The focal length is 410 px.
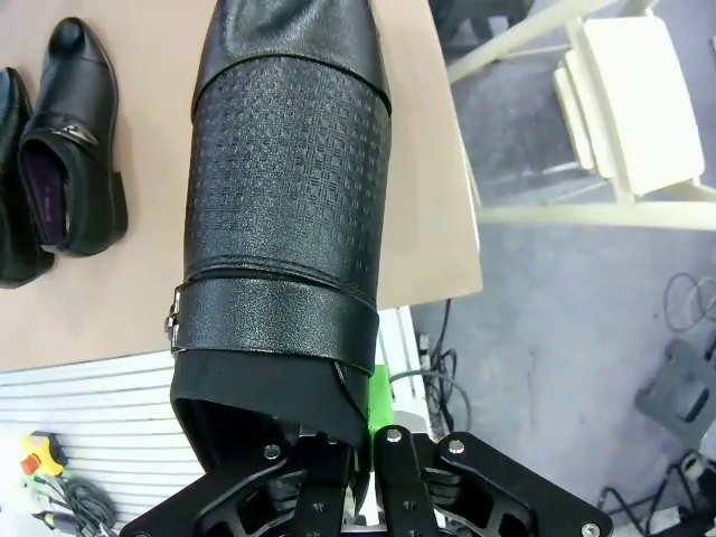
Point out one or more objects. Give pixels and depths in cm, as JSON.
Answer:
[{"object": "held shoe", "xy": [291, 189], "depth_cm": 10.8}]

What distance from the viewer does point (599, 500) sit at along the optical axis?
5.049 ft

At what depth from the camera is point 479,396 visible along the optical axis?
1392 mm

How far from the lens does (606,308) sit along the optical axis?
4.249ft

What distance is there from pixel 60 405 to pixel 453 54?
1334 mm

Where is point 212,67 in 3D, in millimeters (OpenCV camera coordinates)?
(-48, -69, 116)

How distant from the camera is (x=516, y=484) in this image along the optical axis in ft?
0.270

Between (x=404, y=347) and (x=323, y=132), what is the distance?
46.5 cm

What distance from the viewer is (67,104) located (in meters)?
0.295

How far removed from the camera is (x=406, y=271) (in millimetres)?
387

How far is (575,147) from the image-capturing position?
1038 millimetres

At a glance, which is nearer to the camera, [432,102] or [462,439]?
[462,439]

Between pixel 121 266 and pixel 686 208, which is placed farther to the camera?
pixel 686 208

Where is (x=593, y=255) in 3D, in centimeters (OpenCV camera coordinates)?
(81.9, -7.7, 125.0)

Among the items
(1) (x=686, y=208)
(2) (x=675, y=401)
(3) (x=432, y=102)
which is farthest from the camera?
(2) (x=675, y=401)

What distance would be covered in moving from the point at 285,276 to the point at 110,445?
765 millimetres

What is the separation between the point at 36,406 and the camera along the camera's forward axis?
624 millimetres

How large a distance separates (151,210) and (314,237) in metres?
0.340
